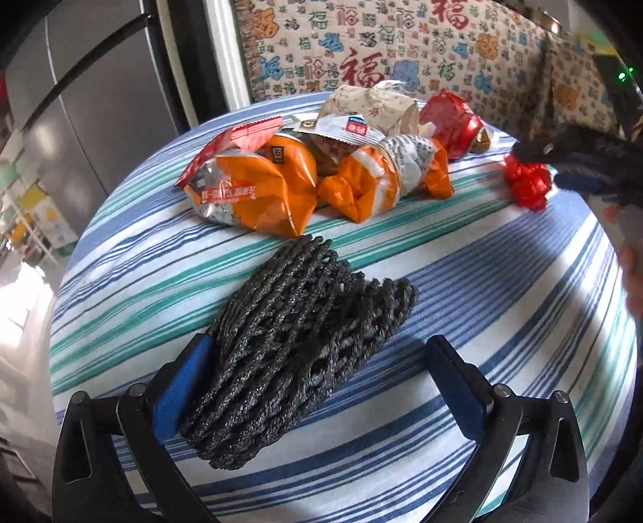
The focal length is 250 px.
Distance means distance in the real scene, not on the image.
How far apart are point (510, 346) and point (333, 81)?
608 mm

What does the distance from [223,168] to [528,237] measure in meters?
0.224

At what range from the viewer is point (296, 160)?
14.6 cm

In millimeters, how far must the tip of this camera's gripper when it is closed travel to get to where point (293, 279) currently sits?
34

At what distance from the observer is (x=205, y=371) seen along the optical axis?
86 millimetres

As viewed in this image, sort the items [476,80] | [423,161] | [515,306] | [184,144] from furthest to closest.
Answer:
[476,80], [184,144], [423,161], [515,306]

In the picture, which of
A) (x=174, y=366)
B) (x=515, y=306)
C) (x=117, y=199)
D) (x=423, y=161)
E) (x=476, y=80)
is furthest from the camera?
(x=476, y=80)

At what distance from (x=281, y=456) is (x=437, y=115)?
295 millimetres

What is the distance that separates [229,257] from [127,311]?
0.081 m

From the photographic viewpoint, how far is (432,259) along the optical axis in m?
0.134

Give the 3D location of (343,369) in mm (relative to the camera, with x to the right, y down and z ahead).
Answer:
(9, 40, 86)

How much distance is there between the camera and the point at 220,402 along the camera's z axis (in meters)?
0.072

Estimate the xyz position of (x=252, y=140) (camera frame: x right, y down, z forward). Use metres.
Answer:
(-0.042, -0.076, 0.134)

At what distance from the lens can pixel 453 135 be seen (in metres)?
0.186

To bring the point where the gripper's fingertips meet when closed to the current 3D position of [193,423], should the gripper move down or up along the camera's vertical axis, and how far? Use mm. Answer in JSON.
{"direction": "down", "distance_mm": 23}

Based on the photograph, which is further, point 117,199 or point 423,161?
point 117,199

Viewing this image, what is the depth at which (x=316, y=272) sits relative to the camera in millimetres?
117

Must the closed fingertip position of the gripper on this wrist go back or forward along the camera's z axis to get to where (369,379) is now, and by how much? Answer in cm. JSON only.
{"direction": "back", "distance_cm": 3.4}

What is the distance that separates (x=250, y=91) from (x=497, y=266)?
0.606 m

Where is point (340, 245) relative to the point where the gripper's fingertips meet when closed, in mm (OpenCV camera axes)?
(12, -45, 12)

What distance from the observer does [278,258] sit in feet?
0.407

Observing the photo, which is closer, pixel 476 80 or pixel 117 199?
pixel 117 199

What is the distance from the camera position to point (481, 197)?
0.551 feet

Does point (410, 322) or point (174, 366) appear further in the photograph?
point (410, 322)

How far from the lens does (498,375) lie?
3.44 inches

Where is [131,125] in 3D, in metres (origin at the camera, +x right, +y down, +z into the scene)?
(-0.492, -0.360, 0.421)

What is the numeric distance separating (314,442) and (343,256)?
0.097 meters
